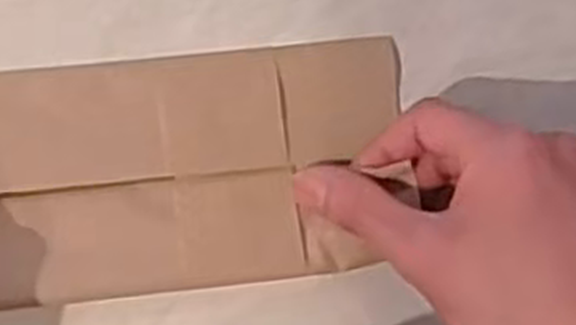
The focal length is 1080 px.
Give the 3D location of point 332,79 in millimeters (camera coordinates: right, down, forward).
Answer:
(18, -35, 459)

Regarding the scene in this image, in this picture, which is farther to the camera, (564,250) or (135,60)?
(135,60)

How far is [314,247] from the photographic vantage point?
45.1 cm

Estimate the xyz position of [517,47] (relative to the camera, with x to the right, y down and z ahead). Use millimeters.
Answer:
(100, -51, 485)

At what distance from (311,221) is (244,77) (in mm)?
66

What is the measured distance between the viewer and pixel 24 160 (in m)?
0.425

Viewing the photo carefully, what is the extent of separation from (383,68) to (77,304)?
163 millimetres

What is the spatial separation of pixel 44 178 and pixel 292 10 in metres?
0.128

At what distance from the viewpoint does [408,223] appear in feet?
1.366

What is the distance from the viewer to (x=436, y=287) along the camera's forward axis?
0.409m

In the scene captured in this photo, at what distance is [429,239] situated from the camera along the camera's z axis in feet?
1.348

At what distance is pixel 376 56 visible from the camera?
467mm

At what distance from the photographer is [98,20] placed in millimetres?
443

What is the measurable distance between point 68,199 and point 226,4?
4.20 inches

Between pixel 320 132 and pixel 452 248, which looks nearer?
pixel 452 248

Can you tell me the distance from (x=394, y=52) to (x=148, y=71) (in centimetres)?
10.8

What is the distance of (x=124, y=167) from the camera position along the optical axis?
0.435 m

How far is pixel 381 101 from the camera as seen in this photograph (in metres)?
0.464

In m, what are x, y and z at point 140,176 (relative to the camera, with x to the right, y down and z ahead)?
(-0.060, 0.006, 0.436)

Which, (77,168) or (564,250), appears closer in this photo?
(564,250)

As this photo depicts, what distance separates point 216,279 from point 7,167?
0.096m
